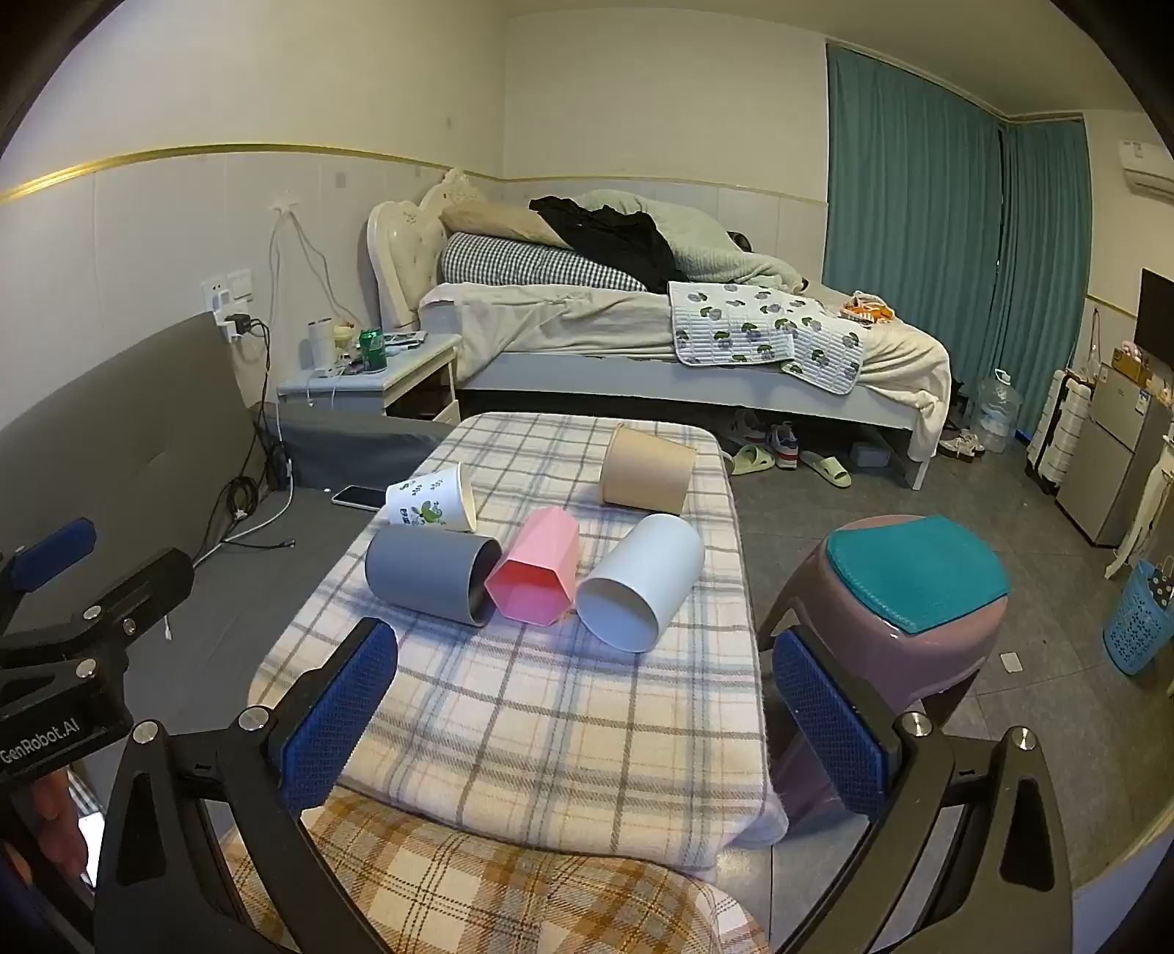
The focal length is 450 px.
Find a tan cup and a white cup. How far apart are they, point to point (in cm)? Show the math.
Tan cup: at (646, 472), depth ≈ 45.1 cm
White cup: at (438, 498), depth ≈ 41.7 cm
Gap across the image ≈ 20.3 cm
Depth gap = 45.1 − 41.7 = 3.4 cm
Straight-line distance = √(gap across the image² + depth gap²) = √(20.3² + 3.4²) = 20.6 cm
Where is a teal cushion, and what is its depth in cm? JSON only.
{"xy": [927, 571], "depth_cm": 45.5}
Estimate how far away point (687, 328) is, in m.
1.35
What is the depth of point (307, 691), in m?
0.07
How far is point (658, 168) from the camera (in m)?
2.23
